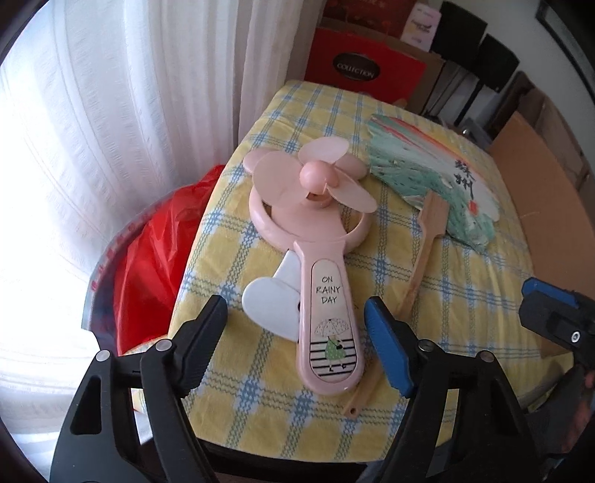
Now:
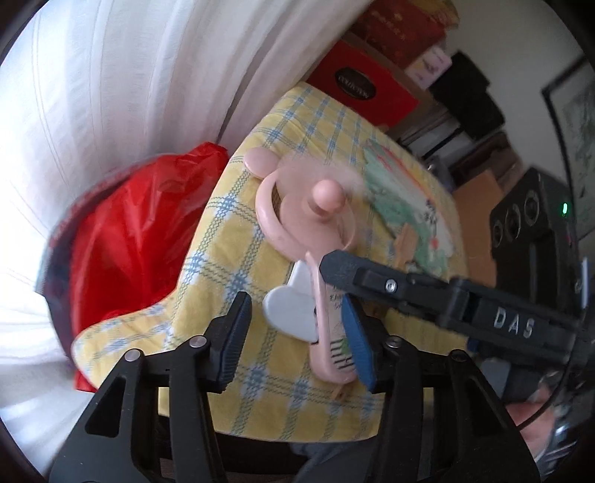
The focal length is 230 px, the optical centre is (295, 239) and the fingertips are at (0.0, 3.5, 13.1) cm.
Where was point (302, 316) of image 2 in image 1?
[284, 314]
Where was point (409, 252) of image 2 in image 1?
[438, 225]
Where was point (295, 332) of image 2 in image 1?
[282, 334]
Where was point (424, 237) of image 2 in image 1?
[457, 203]
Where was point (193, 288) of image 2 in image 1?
[183, 304]
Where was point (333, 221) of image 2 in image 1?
[334, 206]
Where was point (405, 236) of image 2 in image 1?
[430, 207]
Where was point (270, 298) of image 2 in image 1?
[245, 296]
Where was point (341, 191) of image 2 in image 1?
[331, 170]
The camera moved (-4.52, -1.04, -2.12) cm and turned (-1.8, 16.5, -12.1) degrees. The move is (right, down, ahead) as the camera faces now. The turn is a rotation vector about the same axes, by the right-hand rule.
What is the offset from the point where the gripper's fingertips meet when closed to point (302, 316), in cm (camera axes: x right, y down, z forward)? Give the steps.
Same point in image 1: (284, 314)
Lens distortion: small
Without the rotation = (284, 314) rotated by (1.8, -16.5, 12.1) degrees = (200, 299)
Disparity in x = 200 - 302 = -102 px
Pixels from centre = 200 - 295 = -95 px
Depth = (focal length * move right - pixels from centre * move ahead) / disparity = (230 * (-4.52) - (-95) * (-2.12)) / (-102) = (-1039.6 - 201.4) / (-102) = -1241 / (-102) = 12.2 cm
Right of the camera = (x - centre x) * depth / focal length = (302 - 295) * 12.2 / 230 = 0.4 cm
Down from the camera = (y - centre y) * depth / focal length = (316 - 239) * 12.2 / 230 = 4.1 cm
Offset = (right, down, depth) - fingertips = (0.4, 4.1, 12.2) - (0.0, 3.5, 13.1) = (0.4, 0.6, -0.9) cm
Is that point where the fingertips would close? yes
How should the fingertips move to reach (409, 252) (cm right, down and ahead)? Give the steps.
Same point in image 1: (438, 225)
Lens distortion: too large to triangulate
Depth ~ 20.6 cm
Right of the camera ~ 11.1 cm
Down from the camera ~ 1.3 cm
Offset = (right, down, depth) - fingertips = (11.1, 1.3, 20.6) - (0.0, 3.5, 13.1) = (11.1, -2.2, 7.5) cm
Is that point where the fingertips would close? no
